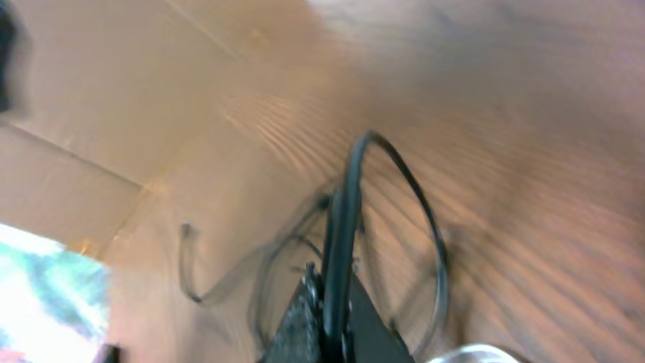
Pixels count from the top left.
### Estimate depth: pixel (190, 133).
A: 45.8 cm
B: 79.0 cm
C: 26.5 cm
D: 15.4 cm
B

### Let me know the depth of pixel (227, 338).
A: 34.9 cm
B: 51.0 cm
A

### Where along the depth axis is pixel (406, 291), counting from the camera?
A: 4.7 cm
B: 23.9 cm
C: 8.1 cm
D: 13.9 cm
B

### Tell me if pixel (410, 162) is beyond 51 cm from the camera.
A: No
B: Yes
A

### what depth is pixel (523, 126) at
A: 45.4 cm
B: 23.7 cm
B

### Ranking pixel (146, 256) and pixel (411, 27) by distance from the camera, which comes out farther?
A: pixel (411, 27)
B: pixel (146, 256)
B

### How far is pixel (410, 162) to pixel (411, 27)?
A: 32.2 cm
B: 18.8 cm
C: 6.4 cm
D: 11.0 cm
B

